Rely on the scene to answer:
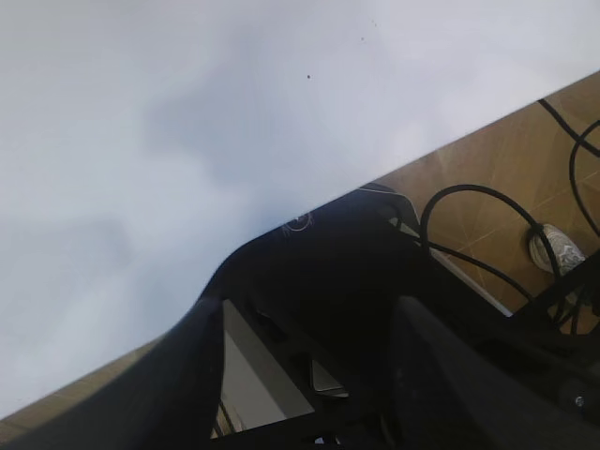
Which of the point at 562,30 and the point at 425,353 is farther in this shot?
the point at 562,30

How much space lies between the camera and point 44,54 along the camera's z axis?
0.222 m

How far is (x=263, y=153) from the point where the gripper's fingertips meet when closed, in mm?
153

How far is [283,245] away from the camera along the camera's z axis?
84.3 cm

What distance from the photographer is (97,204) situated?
0.760 ft

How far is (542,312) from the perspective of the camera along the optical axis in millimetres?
485

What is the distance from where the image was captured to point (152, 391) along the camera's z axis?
77 millimetres

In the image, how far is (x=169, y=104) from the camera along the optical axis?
0.789ft

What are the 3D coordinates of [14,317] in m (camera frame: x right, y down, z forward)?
(-0.137, 0.051, 0.222)

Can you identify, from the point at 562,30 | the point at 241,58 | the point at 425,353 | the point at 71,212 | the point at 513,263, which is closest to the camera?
the point at 425,353

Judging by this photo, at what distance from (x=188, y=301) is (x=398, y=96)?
17.2 centimetres

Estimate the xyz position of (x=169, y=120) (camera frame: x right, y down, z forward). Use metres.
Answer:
(-0.068, -0.047, 0.241)

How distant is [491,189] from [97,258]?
111.2 centimetres

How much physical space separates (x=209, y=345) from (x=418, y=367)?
4.5 centimetres

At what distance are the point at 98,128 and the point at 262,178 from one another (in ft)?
0.282

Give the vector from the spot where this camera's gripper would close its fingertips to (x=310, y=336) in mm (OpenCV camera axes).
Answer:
(11, 130, 470)

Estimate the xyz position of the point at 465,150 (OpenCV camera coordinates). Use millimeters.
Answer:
(407, -147, 1144)

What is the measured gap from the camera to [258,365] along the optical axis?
62.6cm

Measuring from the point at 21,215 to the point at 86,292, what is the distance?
4.8 centimetres

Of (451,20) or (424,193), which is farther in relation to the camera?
(424,193)

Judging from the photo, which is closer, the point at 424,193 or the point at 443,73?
the point at 443,73

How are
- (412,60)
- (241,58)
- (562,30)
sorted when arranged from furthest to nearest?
(562,30) > (412,60) > (241,58)

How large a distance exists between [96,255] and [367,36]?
195 millimetres

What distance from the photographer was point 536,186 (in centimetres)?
123.2

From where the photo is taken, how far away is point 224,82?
24.9 centimetres

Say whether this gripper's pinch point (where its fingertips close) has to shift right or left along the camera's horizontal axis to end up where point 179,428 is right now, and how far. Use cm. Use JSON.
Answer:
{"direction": "left", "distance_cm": 2.4}

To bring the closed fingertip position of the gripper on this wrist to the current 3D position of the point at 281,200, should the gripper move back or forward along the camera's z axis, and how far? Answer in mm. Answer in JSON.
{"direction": "forward", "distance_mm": 141}
